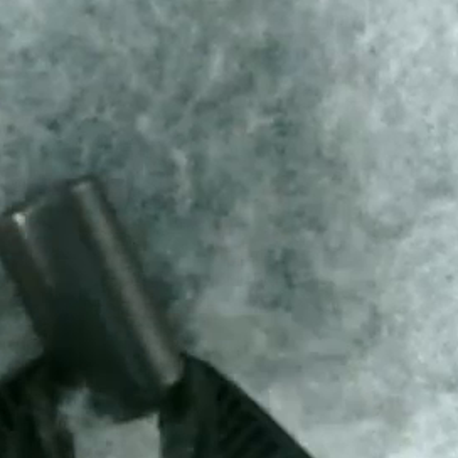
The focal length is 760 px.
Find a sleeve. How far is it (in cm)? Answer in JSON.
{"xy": [85, 293], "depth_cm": 11.6}
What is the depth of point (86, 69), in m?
0.131
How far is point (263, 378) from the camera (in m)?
0.143
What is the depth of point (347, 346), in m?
0.145
